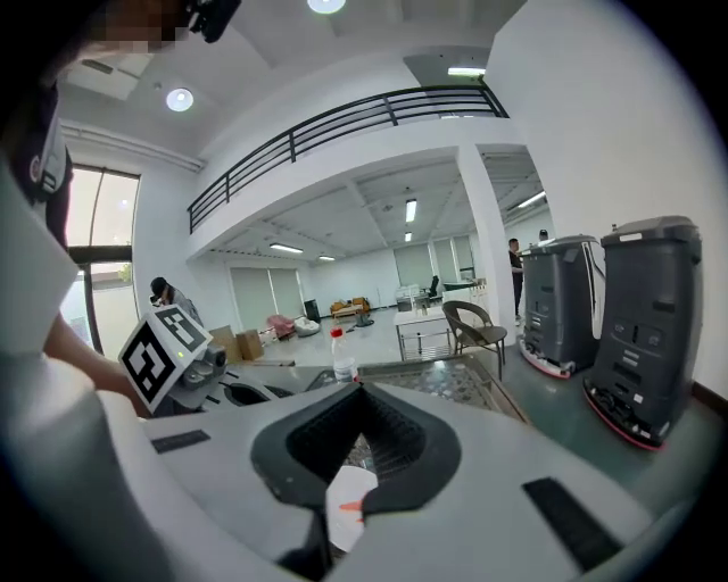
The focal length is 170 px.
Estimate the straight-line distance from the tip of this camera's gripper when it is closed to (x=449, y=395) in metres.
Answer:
0.43

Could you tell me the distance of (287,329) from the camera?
5.13 m

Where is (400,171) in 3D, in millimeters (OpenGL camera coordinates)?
(571, 1878, -2165)

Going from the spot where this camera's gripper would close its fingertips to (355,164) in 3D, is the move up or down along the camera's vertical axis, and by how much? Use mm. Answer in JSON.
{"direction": "up", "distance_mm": 1588}

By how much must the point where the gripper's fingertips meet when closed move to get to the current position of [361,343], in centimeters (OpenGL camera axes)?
(-2.0, -100.9, -376.7)

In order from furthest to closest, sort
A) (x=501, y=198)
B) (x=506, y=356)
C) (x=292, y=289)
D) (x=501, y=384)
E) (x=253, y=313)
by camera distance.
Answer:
(x=292, y=289) > (x=253, y=313) > (x=501, y=198) > (x=506, y=356) > (x=501, y=384)

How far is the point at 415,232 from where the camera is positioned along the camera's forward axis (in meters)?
5.05

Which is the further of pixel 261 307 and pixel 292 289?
pixel 292 289

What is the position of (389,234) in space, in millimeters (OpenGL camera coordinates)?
(824, 1915, -4972)

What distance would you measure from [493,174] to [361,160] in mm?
2491

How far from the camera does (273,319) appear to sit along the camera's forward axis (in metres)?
5.05

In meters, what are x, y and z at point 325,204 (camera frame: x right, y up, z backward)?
(-0.641, 1.654, -2.760)

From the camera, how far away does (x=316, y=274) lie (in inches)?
230.75

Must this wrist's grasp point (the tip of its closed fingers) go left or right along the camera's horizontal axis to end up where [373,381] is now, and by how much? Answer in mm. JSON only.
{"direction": "right", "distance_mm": 46}

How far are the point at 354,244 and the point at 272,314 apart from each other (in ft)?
11.31

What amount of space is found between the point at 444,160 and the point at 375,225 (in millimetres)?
2208

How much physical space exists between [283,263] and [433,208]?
508.9 centimetres

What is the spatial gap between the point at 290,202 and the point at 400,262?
3.99m

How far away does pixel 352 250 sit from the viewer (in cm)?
524.9

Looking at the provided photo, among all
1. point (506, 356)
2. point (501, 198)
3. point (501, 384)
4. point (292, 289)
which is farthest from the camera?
point (292, 289)

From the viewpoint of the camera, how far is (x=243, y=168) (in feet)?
7.12

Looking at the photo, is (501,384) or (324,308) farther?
(324,308)

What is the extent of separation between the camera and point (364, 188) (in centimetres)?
250.4

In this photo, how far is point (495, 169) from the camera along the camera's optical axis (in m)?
2.07

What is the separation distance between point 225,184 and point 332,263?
12.457 feet

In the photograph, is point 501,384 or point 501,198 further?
point 501,198

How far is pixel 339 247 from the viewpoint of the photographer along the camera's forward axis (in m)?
5.28
